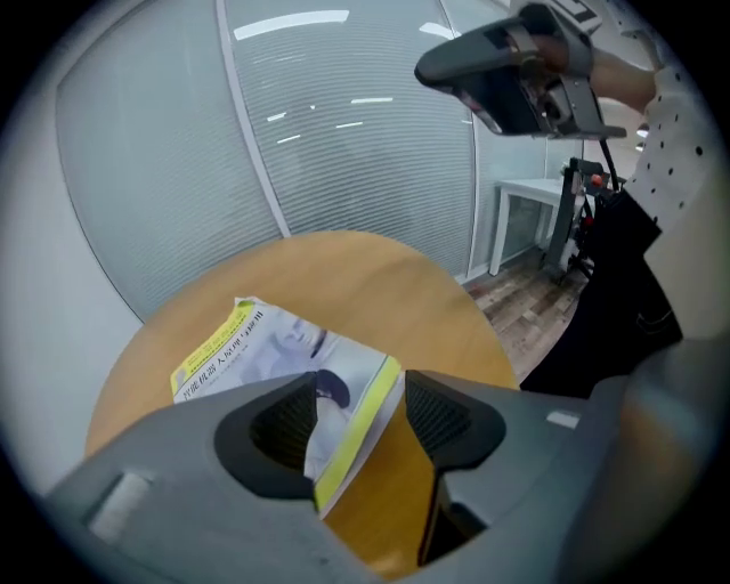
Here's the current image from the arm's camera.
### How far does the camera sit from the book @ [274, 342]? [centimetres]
Looks like 17.8 cm.

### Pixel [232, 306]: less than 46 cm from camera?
Yep

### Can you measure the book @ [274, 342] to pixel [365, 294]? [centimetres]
Best guess: 12.8 cm.

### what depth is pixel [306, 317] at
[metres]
It's roughly 0.215 m from the lens.

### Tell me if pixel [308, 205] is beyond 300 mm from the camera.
Yep

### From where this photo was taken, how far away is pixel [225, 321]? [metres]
It's about 0.250 m away.

